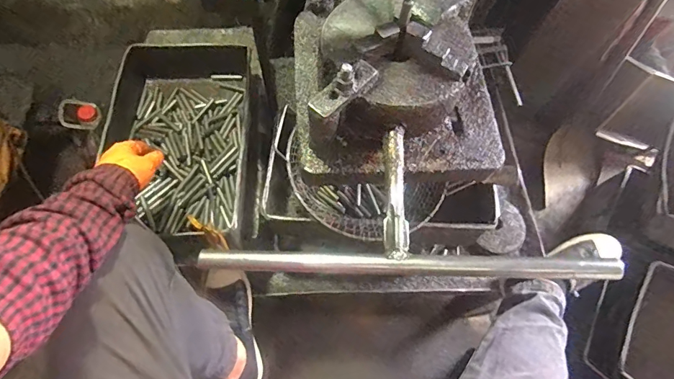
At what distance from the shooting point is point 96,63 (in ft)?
5.93

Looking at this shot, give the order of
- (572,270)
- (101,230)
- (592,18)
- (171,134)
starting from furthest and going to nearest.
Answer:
(592,18), (171,134), (101,230), (572,270)

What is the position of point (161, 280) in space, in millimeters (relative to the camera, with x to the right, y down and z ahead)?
(-237, 121, 576)

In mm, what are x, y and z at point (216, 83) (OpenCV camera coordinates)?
(-305, -269, 1037)

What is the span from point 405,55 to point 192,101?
0.65m

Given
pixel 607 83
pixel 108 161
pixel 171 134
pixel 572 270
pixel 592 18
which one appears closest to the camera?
pixel 572 270

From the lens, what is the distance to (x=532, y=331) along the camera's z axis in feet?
2.59

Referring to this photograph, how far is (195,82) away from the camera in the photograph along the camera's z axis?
3.398 ft

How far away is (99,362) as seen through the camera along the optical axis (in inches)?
20.28

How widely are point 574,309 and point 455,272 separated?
115.9 centimetres

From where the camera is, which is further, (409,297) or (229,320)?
(409,297)

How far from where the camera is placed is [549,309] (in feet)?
2.79

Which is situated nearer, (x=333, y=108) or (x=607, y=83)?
(x=333, y=108)

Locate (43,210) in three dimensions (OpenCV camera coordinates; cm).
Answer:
(-33.8, 2.3, 48.0)

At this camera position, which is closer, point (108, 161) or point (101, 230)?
point (101, 230)

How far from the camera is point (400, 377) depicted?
1.41 m

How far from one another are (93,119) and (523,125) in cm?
140.1

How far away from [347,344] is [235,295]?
624 mm

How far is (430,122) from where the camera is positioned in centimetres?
53.3

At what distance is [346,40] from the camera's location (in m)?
0.52

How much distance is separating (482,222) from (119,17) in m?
1.65

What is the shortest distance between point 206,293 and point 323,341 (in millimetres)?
619

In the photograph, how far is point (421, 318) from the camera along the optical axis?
1.43 m
